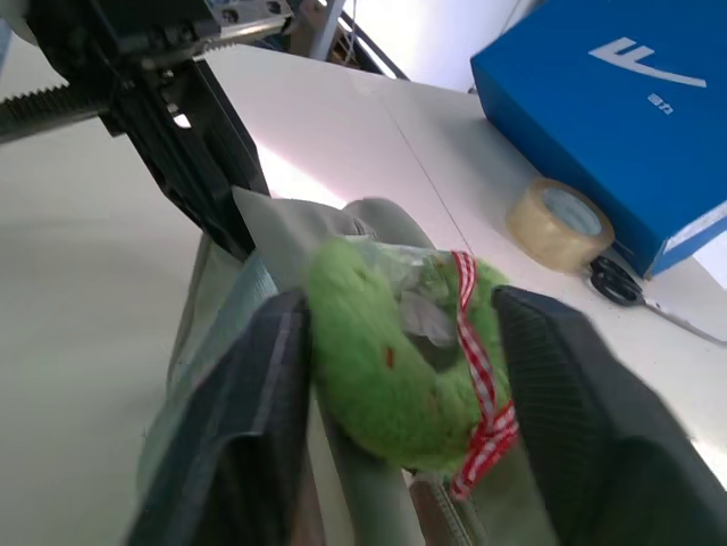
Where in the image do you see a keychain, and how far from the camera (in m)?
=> (403, 347), 0.092 metres
